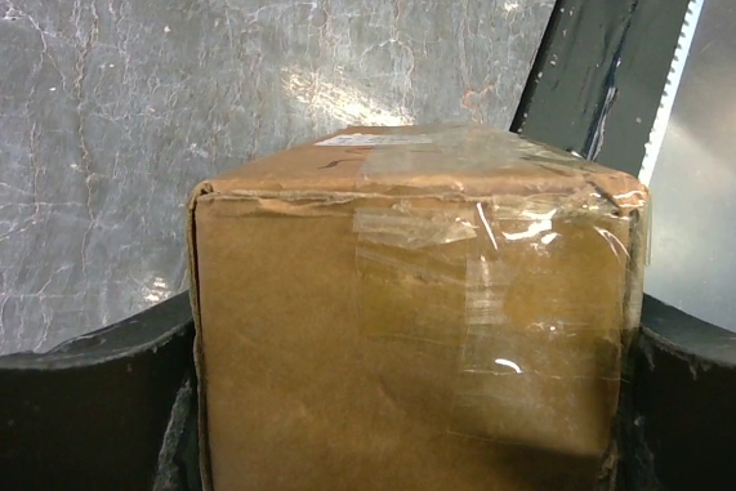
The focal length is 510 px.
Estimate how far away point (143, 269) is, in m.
0.268
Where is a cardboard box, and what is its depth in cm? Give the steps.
Location: (416, 297)
Edge pixels: (195, 308), (638, 308)
Apparent size = 638 - 195 = 443 px
True size ≈ 7.0 cm
Distance = focal length * true size / apparent size = 510 * 7.0 / 443 = 8.1 cm
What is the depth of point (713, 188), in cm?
43.5
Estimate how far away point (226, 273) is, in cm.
7.7
